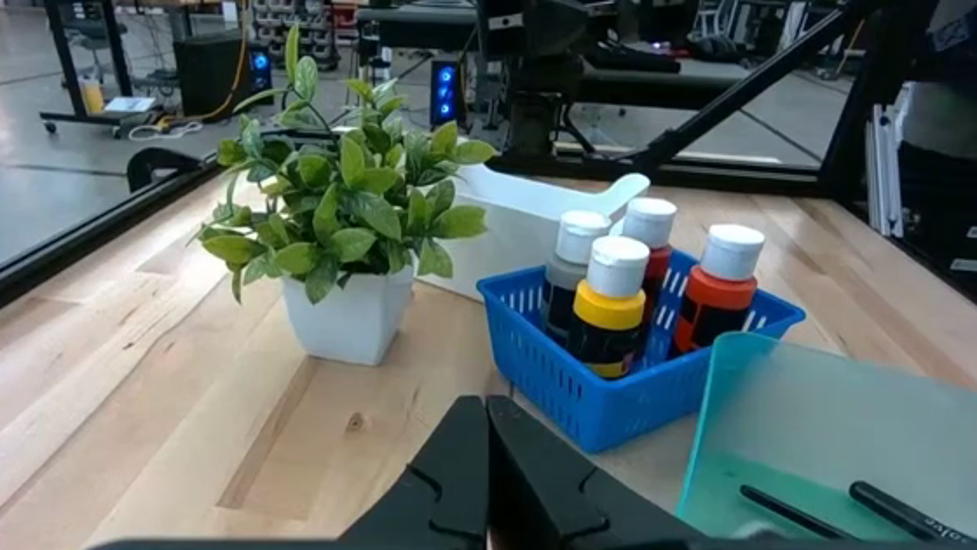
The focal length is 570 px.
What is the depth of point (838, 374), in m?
0.252
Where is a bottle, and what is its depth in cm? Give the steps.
Pixel: (608, 320)
Opposite edges: (576, 300), (643, 312)
Span in pixels = √((643 − 576)² + (312 − 300)²) = 68 px
Real span ≈ 3.3 cm
Depth = focal length × real span ÷ span in pixels = 570 × 3.3 ÷ 68 = 27.7 cm
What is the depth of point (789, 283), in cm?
46.8
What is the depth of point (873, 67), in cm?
59.5
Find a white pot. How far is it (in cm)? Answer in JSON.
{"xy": [344, 325], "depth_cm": 33.4}
